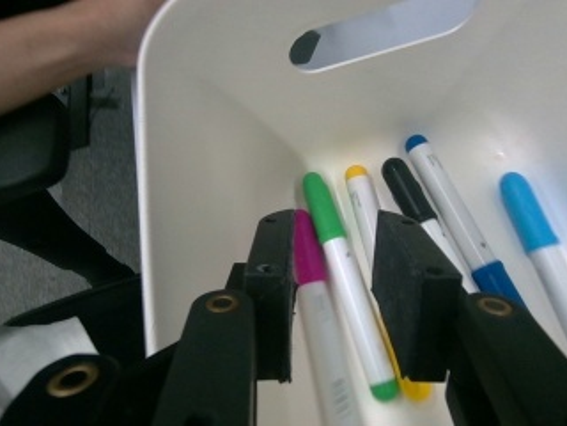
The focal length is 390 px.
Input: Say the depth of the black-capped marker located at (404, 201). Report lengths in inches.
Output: 8.9 inches
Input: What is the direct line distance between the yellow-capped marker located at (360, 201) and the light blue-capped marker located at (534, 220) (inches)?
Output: 3.7 inches
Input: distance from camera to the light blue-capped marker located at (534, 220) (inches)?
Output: 8.2 inches
